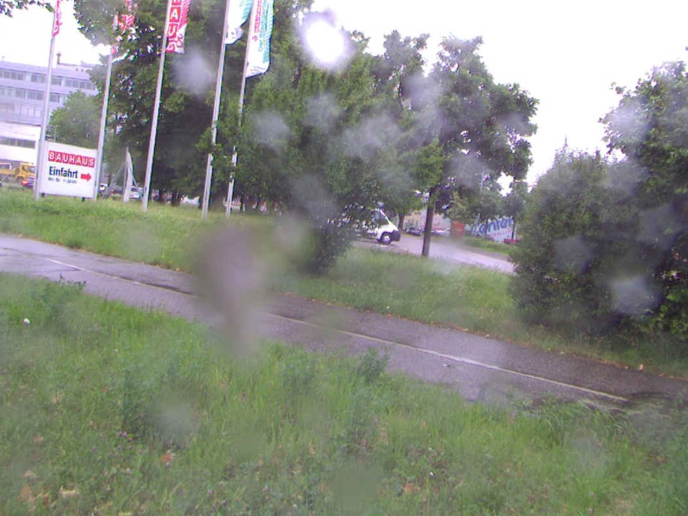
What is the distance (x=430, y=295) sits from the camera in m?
12.4

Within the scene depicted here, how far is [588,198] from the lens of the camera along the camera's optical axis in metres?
9.28

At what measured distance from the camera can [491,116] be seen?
19225mm

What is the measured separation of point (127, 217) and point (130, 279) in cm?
1158

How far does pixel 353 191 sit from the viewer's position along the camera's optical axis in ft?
43.5

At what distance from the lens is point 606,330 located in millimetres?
10131

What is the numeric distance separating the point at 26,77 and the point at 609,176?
7993 millimetres

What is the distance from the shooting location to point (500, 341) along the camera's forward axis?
9138 mm

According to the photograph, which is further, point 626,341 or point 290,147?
point 290,147

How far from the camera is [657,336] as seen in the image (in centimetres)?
973

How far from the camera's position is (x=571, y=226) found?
9.36 m

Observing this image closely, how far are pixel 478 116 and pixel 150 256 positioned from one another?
10004 mm

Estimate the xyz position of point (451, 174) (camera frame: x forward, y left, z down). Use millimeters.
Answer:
(17868, -3041, -2270)

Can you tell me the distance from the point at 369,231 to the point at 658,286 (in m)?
6.93

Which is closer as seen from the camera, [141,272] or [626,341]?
[626,341]

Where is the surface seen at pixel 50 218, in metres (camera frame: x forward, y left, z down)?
(18.24, 8.27, -1.09)

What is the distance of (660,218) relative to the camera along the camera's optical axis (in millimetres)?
8887

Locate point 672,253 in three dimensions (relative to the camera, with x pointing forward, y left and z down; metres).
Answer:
(9.28, -4.84, -0.07)

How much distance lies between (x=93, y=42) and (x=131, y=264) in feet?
20.3

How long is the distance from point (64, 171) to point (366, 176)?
702 inches

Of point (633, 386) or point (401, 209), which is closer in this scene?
point (633, 386)

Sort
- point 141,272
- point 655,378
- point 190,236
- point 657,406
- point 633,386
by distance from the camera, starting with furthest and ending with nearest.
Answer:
1. point 190,236
2. point 141,272
3. point 657,406
4. point 655,378
5. point 633,386

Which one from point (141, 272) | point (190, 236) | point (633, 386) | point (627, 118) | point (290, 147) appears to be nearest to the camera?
point (633, 386)
